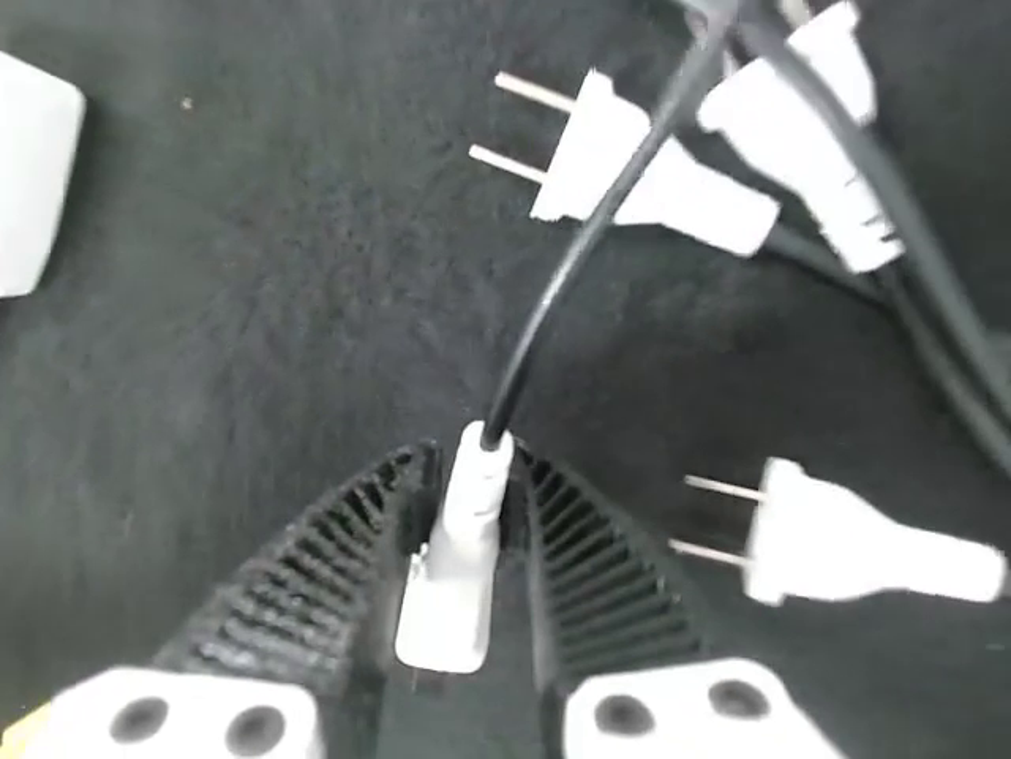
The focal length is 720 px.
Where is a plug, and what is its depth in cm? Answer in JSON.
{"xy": [446, 585], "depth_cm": 12.0}
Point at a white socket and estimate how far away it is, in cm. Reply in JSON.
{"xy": [32, 166], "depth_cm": 14.4}
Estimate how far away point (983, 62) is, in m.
0.11
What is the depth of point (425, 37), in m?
0.13
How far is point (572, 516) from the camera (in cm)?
11.0
